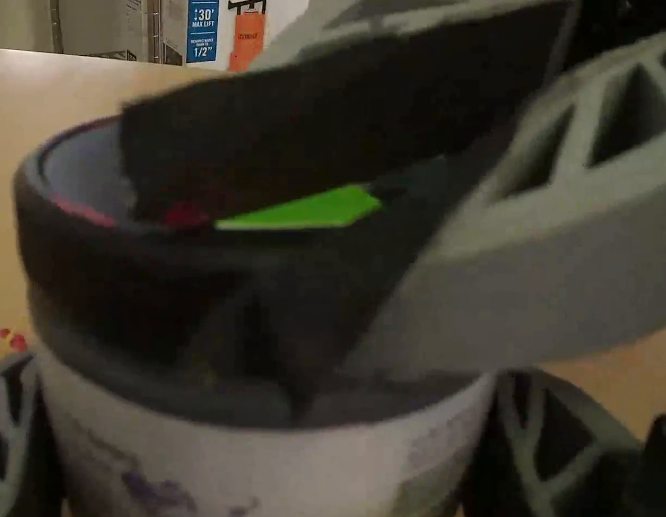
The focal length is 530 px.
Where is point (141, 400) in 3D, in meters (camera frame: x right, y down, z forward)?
(-0.022, 0.017, 0.061)

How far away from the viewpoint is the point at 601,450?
0.078 m

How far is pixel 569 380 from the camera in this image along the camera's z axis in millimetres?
166

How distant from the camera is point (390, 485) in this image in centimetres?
7.1

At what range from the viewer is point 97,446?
0.068m

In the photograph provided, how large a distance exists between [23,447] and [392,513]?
0.176 ft

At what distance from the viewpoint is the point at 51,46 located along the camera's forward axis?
91.1cm

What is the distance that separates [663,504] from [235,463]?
51 millimetres

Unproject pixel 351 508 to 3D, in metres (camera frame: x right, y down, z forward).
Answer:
(0.003, 0.032, 0.070)

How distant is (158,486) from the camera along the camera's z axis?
6.6cm

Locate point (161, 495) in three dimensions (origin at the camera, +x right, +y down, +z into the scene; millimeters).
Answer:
(-21, 31, 66)

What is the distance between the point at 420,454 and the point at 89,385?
43 millimetres

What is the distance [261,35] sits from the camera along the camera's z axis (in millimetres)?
717

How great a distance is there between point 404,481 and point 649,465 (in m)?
0.032

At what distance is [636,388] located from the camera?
6.56 inches

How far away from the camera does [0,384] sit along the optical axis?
83 millimetres
